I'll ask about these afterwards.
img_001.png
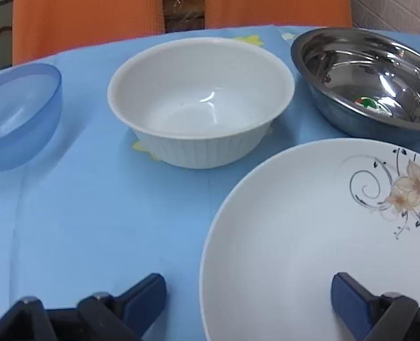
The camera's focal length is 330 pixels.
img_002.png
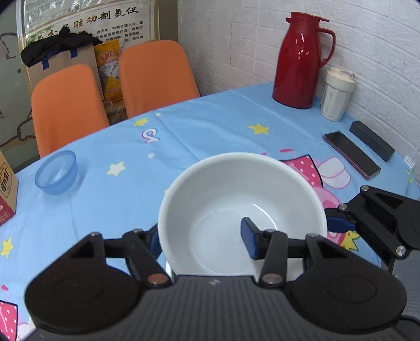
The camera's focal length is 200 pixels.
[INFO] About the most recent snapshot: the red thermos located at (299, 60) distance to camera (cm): 43.6
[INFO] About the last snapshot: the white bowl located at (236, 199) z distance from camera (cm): 15.1
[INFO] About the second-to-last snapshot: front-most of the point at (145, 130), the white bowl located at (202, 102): point at (145, 130)
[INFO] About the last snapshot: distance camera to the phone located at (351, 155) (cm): 36.2
